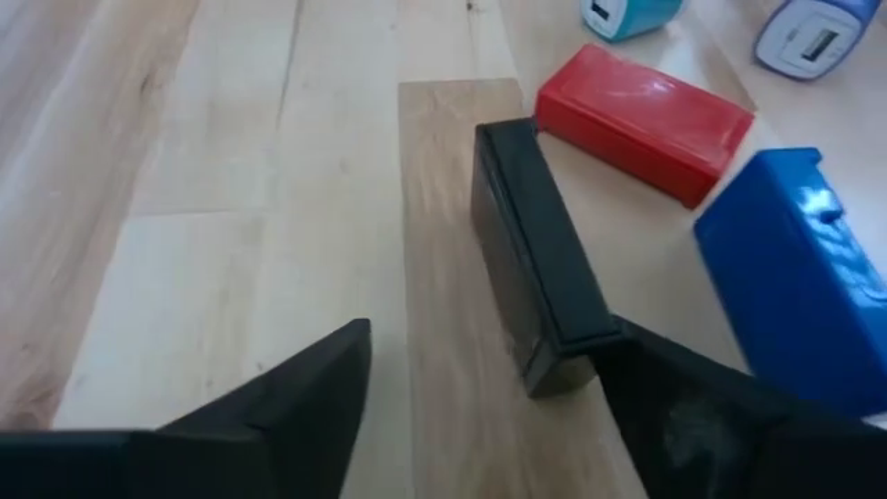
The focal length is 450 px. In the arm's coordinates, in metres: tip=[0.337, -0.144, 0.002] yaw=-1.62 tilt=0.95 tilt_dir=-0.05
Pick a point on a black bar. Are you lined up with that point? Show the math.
Black bar: pixel (534, 250)
Spot straight below the gripper: (484, 348)
Gap right in the picture ≈ 0.008 m
Gap up in the picture ≈ 0.006 m
Picture right, in the arm's axes = (cos(yaw), sin(yaw)) = (cos(-1.62), sin(-1.62)) = (-0.049, -0.999)
Picture up, in the arm's axes = (-sin(yaw), cos(yaw)) = (0.999, -0.049)
Move = gap right × picture right + gap up × picture up = 0.008 × (-0.049, -0.999) + 0.006 × (0.999, -0.049) = (0.006, -0.008) m
New position = tip + move = (0.337, -0.144) + (0.006, -0.008) = (0.343, -0.152) m
Length of the move = √(0.006² + (-0.008)²) = 0.010 m
Lined up (within 0.02 m)? 0.010 < 0.02, so yes
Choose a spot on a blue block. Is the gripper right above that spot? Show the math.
Blue block: pixel (803, 283)
Spot straight below the gripper: (484, 348)
Gap right in the picture ≈ 0.070 m
Gap up in the picture ≈ 0.004 m
Picture right, in the arm's axes = (cos(yaw), sin(yaw)) = (cos(-1.62), sin(-1.62)) = (-0.049, -0.999)
Picture up, in the arm's axes = (-sin(yaw), cos(yaw)) = (0.999, -0.049)
Move = gap right × picture right + gap up × picture up = 0.070 × (-0.049, -0.999) + 0.004 × (0.999, -0.049) = (0.001, -0.070) m
New position = tip + move = (0.337, -0.144) + (0.001, -0.070) = (0.338, -0.214) m
Length of the move = √(0.001² + (-0.070)²) = 0.070 m
Lined up (within 0.02 m)? 0.070 ≥ 0.02, so no
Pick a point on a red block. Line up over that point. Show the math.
Red block: pixel (645, 118)
Spot straight below the gripper: (484, 348)
Gap right in the picture ≈ 0.053 m
Gap up in the picture ≈ 0.069 m
Picture right, in the arm's axes = (cos(yaw), sin(yaw)) = (cos(-1.62), sin(-1.62)) = (-0.049, -0.999)
Picture up, in the arm's axes = (-sin(yaw), cos(yaw)) = (0.999, -0.049)
Move = gap right × picture right + gap up × picture up = 0.053 × (-0.049, -0.999) + 0.069 × (0.999, -0.049) = (0.066, -0.056) m
New position = tip + move = (0.337, -0.144) + (0.066, -0.056) = (0.403, -0.200) m
Length of the move = √(0.066² + (-0.056)²) = 0.087 m
Already lined up (within 0.02 m)? 0.087 ≥ 0.02, so no
